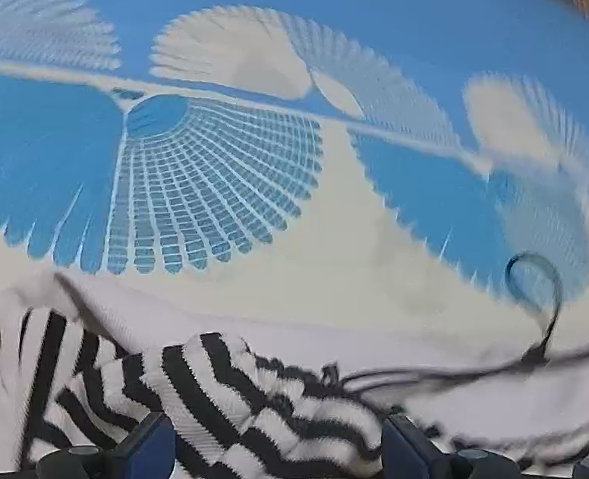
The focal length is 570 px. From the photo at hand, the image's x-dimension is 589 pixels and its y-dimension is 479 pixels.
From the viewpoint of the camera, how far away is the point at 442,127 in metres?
0.510

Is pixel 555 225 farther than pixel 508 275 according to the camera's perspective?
Yes

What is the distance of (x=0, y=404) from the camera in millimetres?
211

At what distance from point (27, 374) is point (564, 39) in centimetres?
100.9

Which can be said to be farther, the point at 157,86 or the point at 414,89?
the point at 414,89

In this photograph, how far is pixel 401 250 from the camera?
1.208 ft

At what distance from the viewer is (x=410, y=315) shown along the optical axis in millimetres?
324

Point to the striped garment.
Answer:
(297, 464)

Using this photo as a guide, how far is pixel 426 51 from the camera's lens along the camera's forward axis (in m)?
0.610

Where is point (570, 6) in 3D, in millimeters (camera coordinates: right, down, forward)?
(650, -565, 1144)

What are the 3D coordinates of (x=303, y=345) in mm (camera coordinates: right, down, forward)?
(5, 54, 284)

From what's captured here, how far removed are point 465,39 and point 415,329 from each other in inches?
20.02

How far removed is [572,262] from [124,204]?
0.374 m

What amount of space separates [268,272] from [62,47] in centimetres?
24.1

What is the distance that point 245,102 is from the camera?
0.418 m

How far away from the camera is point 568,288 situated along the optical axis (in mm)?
426

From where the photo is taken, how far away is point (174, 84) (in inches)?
15.82

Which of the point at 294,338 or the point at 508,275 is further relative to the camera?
the point at 508,275
